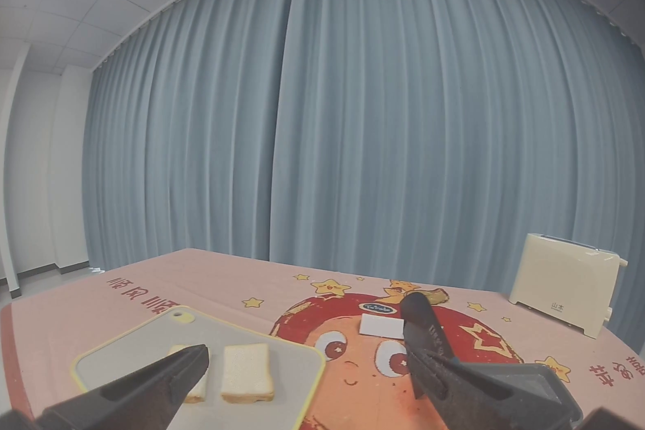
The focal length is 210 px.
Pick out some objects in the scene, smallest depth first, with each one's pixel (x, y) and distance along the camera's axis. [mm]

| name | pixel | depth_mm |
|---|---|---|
| white bread slice | [197, 394] | 152 |
| white bread slice | [247, 378] | 180 |

